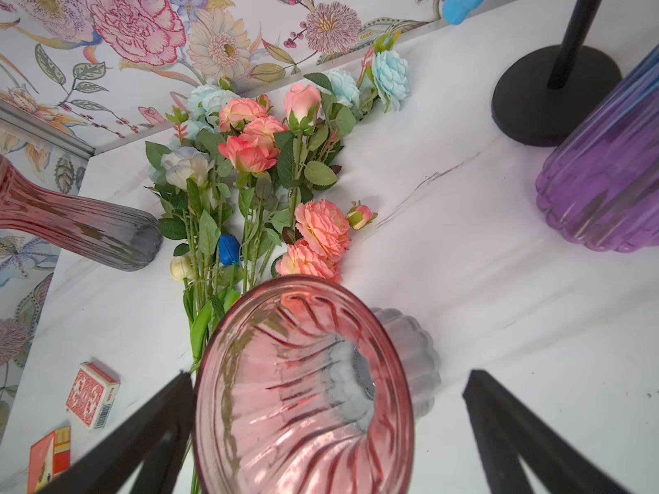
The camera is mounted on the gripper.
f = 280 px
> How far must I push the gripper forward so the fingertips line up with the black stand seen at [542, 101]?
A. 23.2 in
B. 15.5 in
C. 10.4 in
C
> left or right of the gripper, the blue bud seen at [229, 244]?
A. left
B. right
A
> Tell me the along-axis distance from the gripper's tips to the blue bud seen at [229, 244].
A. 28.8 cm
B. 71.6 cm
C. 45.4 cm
A
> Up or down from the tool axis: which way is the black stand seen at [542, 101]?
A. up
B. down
A
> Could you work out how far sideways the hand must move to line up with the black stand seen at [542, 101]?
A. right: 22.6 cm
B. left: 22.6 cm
A
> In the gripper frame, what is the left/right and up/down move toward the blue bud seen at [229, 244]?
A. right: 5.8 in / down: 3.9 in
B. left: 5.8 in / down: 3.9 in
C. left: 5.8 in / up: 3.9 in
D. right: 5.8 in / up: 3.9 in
B
